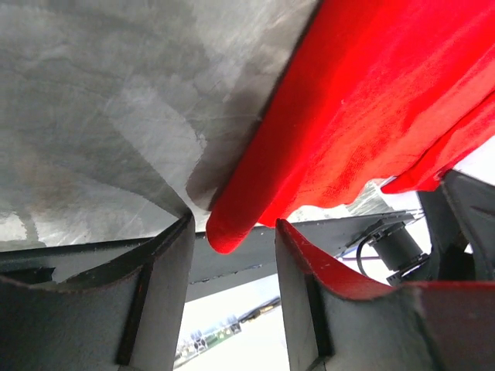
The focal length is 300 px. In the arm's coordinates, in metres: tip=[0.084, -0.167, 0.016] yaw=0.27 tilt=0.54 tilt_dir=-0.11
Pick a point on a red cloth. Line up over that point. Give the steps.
Red cloth: pixel (382, 97)
Where the gripper would land: (234, 223)
Gap right in the image ≈ 0.077 m
Gap up in the image ≈ 0.044 m
Image right, in the arm's axes = (cos(yaw), sin(yaw)) = (cos(0.27), sin(0.27)) = (0.964, 0.267)
Image up, in the arm's axes = (-sin(yaw), cos(yaw)) = (-0.267, 0.964)
Move = gap right · image right + gap up · image up = 0.077 · (0.964, 0.267) + 0.044 · (-0.267, 0.964) = (0.062, 0.063) m
Target = tip + move = (0.084, -0.167) + (0.062, 0.063) = (0.146, -0.104) m
Length of the move = √(0.062² + 0.063²) = 0.088 m
Lined up to begin with (within 0.02 m)? 0.088 ≥ 0.02, so no
